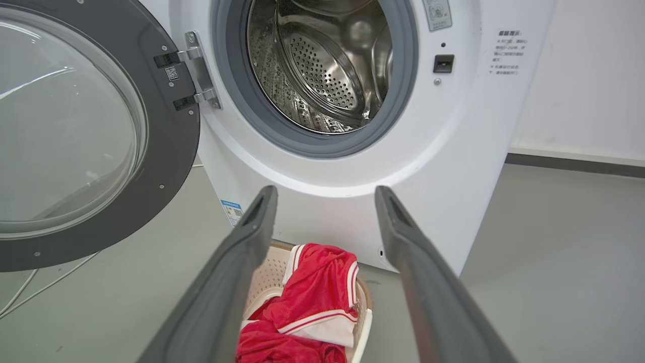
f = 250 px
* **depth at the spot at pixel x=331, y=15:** 66.9 centimeters
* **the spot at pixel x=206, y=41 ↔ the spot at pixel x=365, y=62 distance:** 44.1 centimeters
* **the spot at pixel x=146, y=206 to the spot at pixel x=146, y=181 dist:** 5.3 centimeters
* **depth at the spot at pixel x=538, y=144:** 83.0 centimeters
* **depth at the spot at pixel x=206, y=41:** 43.6 centimeters
